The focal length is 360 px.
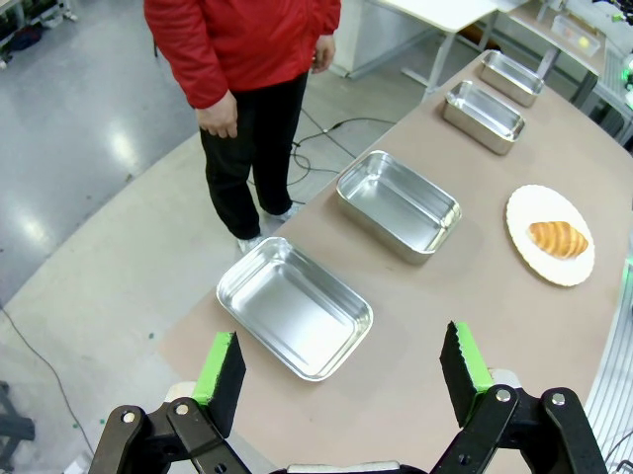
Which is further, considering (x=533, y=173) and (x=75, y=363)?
(x=75, y=363)

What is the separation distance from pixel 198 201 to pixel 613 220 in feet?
5.38

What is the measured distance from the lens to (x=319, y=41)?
2.573ft

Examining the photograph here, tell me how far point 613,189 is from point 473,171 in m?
0.47

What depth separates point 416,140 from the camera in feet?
2.25

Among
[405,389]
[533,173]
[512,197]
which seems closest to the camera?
[405,389]

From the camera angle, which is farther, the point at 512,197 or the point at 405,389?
the point at 512,197

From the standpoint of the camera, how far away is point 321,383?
45.2 cm

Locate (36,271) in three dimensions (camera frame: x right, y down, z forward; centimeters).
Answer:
(-141.4, 14.4, 141.0)

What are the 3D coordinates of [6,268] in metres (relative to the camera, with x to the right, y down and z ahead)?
(-1.652, 0.136, 1.389)

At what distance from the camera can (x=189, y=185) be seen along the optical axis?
170.7 cm

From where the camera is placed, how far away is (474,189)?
638 millimetres

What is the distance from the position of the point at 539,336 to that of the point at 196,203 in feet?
5.03

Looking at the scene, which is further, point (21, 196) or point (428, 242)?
point (21, 196)

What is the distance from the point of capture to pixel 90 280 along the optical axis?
1422 mm

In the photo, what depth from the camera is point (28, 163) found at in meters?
1.72

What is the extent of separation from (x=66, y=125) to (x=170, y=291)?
1.49 metres

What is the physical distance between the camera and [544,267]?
1.814 feet

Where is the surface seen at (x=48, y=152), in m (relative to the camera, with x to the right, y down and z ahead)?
(-1.692, -0.568, 1.767)

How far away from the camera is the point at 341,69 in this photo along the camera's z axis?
2171 mm

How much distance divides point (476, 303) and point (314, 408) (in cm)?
29.6

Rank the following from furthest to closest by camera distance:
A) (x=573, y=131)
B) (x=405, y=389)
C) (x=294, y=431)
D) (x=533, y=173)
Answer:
(x=573, y=131)
(x=533, y=173)
(x=405, y=389)
(x=294, y=431)

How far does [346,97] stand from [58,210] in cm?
180.6
